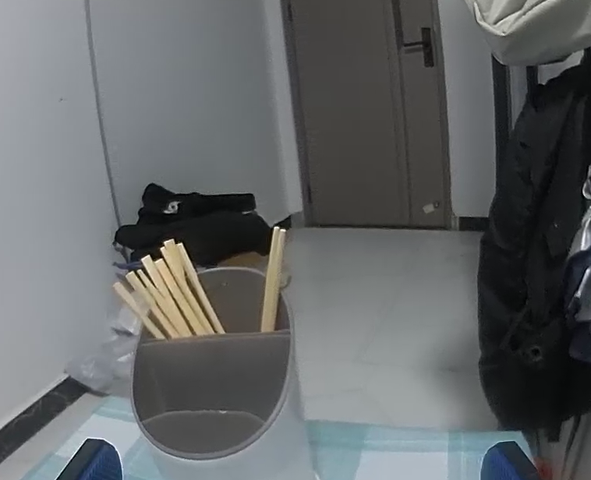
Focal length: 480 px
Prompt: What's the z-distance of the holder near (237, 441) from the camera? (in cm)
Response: 26.6 cm

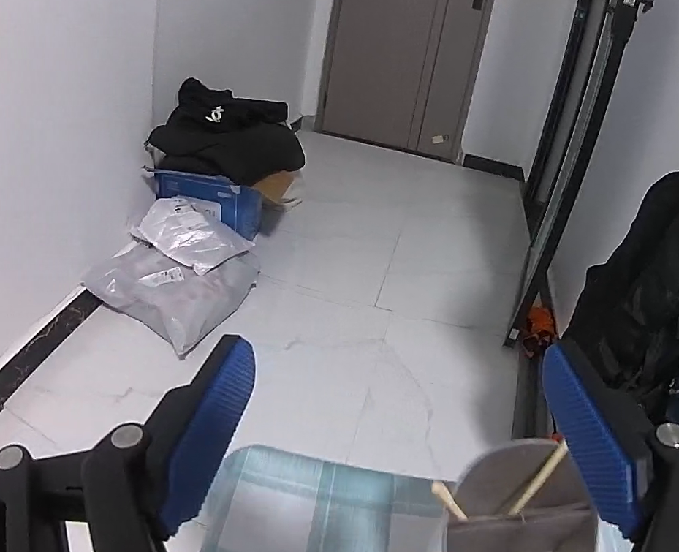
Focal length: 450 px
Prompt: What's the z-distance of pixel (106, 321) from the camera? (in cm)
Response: 111.6 cm

